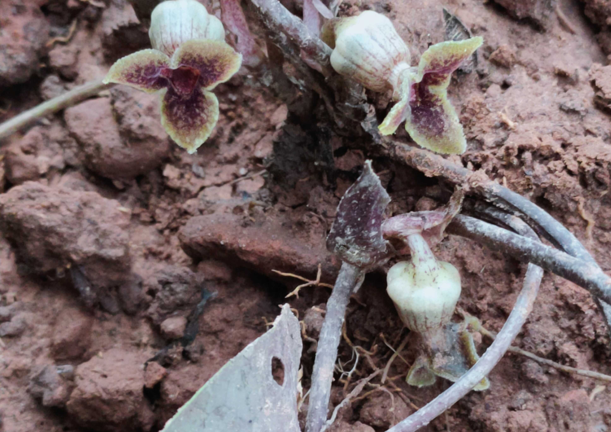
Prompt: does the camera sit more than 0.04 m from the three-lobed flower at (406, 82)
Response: Yes

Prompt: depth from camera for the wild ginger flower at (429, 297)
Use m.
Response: 0.090 m or so.

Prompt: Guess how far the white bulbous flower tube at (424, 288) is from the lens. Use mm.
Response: 90 mm.

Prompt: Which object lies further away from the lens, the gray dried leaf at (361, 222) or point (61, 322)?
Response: The farther one is point (61, 322).

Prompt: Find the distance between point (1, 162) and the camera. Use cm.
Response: Somewhere near 12.6 cm.

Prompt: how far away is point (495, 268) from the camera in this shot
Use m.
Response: Close to 0.104 m.

